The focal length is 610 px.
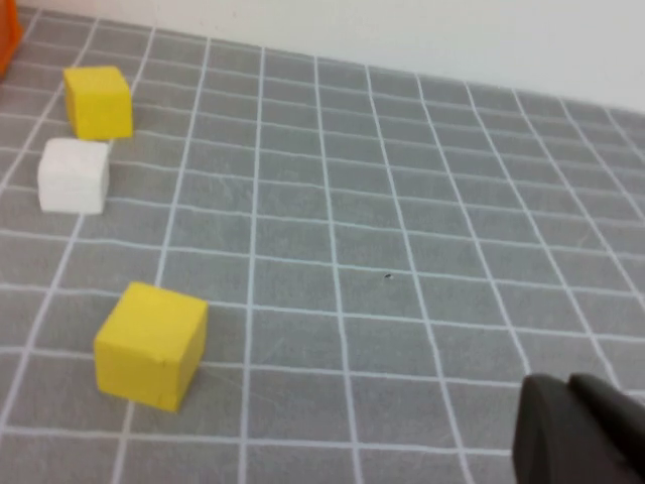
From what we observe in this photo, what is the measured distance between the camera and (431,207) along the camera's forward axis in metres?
0.421

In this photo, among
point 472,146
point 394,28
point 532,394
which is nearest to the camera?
point 532,394

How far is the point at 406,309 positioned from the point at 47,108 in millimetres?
282

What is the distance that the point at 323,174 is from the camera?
1.397ft

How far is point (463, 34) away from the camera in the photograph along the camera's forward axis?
1.901 ft

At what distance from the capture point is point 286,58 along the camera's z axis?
560 mm

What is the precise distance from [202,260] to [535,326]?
0.190m

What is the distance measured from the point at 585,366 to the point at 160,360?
224mm

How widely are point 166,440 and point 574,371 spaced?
212 mm

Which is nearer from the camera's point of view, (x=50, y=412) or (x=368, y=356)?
(x=50, y=412)

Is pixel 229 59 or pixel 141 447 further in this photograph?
pixel 229 59

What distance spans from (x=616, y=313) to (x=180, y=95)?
0.341 metres

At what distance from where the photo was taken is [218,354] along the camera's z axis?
0.947ft

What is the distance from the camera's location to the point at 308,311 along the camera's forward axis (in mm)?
321

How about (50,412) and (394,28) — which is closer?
(50,412)

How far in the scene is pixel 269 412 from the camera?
0.270 metres

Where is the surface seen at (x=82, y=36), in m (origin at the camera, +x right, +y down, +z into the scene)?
(-0.198, -0.182, 0.512)

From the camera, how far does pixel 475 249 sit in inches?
15.42

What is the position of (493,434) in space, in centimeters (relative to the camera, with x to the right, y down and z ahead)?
(8.0, 8.2, 28.5)

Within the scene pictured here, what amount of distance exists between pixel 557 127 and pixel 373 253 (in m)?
0.295

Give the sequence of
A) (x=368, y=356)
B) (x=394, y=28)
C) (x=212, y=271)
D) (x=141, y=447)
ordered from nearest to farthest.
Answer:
1. (x=141, y=447)
2. (x=368, y=356)
3. (x=212, y=271)
4. (x=394, y=28)

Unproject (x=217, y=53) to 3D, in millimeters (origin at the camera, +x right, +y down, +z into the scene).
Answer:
(-90, -177, 536)

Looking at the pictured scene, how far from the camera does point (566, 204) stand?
460mm
